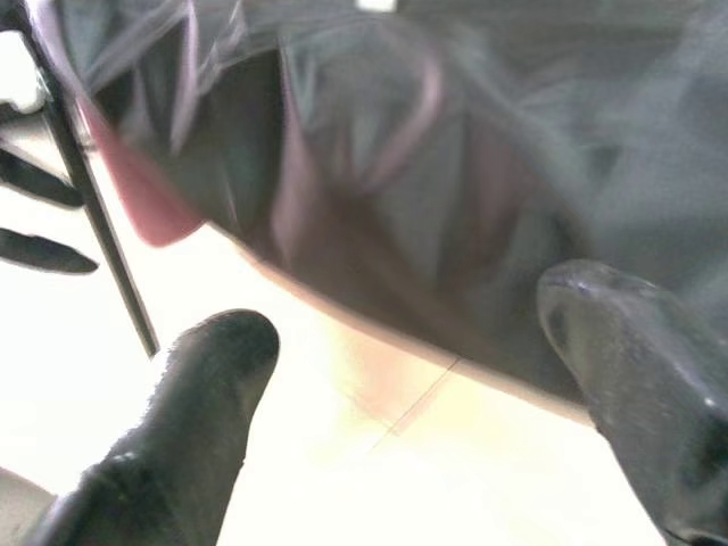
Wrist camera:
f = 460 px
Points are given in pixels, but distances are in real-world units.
How far apart, point to point, are pixel <228, 460> and pixel <546, 305>? Reply in plain English. It comes to 7 cm.
Which is nearest the camera out of pixel <658, 495> and pixel <372, 387>? Reply in plain English. It looks like pixel <658, 495> is nearer.
Need depth of pixel <642, 497> from the camera. Reply in plain English. Maybe 7 cm.
Find the real distance, not the image one, between pixel <372, 387> and pixel <642, 497>. Reply in plain English. Around 74 cm.
How far does the camera sit from pixel <546, 305>? Reply in plain English. It's roughly 10 cm from the lens.
What is the depth value of pixel <666, 527>? Reply in plain English. About 6 cm.
Pixel <228, 460> — depth? Reply in plain English. Looks like 7 cm.
Compute the depth of pixel <650, 381> in camera coordinates. Reply in plain English. Depth: 7 cm.
